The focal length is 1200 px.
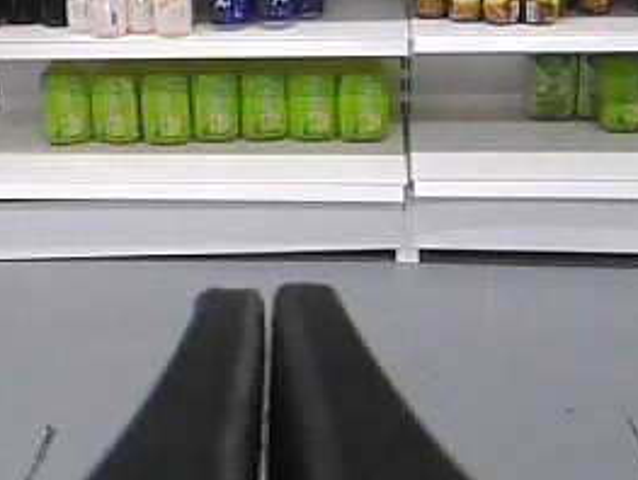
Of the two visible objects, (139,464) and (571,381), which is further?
(571,381)

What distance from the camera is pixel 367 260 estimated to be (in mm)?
2218

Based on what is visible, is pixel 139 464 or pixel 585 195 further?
pixel 585 195

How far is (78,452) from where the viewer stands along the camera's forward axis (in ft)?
5.639

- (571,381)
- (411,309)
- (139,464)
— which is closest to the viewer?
(139,464)

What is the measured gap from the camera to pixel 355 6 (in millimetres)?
2272

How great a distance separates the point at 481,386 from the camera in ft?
6.088

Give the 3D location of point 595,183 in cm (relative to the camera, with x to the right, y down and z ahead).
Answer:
(48.2, -10.2, 213.8)

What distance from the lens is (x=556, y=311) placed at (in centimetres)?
204.3

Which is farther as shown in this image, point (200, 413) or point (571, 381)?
point (571, 381)

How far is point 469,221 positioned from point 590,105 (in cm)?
40.9

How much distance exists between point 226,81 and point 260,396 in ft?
7.197

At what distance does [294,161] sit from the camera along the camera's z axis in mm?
2251

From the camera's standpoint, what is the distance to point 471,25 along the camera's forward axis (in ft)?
7.021

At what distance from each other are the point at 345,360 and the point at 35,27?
86.15 inches

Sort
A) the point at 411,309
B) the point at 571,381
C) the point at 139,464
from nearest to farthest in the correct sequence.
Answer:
the point at 139,464, the point at 571,381, the point at 411,309

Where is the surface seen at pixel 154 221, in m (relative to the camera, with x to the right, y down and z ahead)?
(-0.302, -0.032, 2.191)

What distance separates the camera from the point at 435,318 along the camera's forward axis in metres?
2.025

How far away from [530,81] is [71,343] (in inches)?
40.63

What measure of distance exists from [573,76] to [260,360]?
7.624 ft

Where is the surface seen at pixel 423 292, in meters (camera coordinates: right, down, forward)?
(0.177, 0.088, 2.106)

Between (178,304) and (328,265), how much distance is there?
0.291 meters

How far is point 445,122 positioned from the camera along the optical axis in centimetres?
240.0
